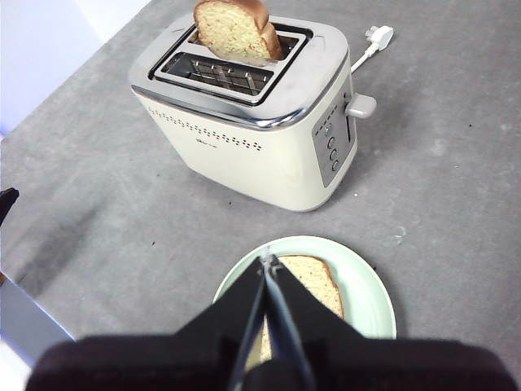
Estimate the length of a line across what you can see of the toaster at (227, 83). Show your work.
Physical size ~ 28.9 cm
Opposite edges: (146, 49), (357, 139)
Size in the image = sqrt((357 - 146)**2 + (139 - 49)**2) = 229 px
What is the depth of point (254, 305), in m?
0.10
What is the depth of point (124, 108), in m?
0.72
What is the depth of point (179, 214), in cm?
54.7
